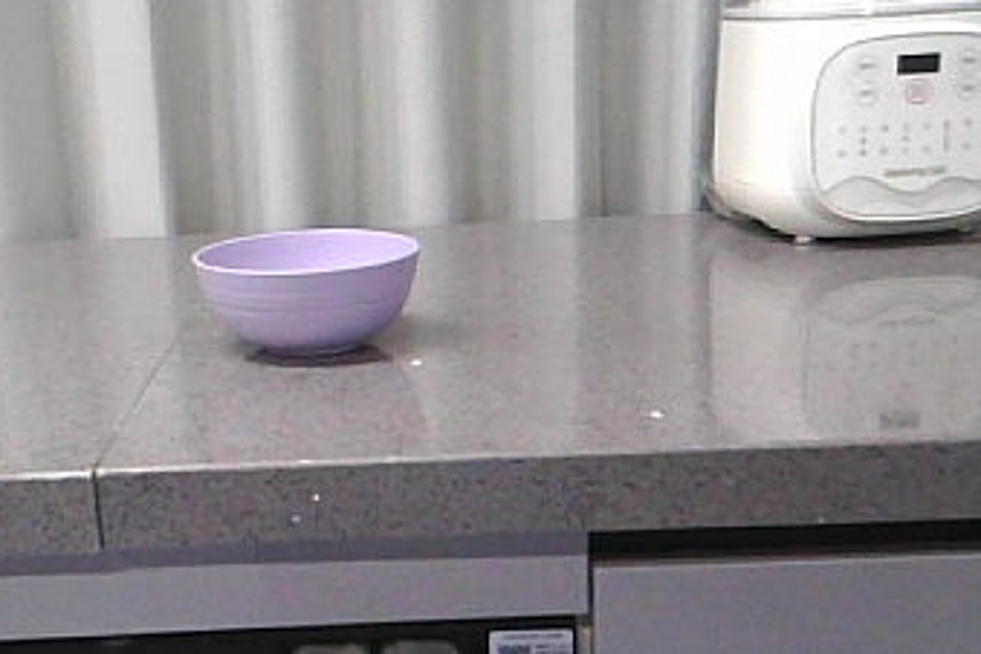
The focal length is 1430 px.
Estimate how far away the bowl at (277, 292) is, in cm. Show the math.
True size ~ 11.3 cm
Edge pixels: (204, 292), (406, 292)
Size in pixels = 406 - 204 = 202 px
Distance = focal length * true size / size in pixels = 1430 * 11.3 / 202 = 80.0 cm
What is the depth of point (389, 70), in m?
1.228
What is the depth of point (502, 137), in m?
1.258
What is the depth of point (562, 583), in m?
0.669
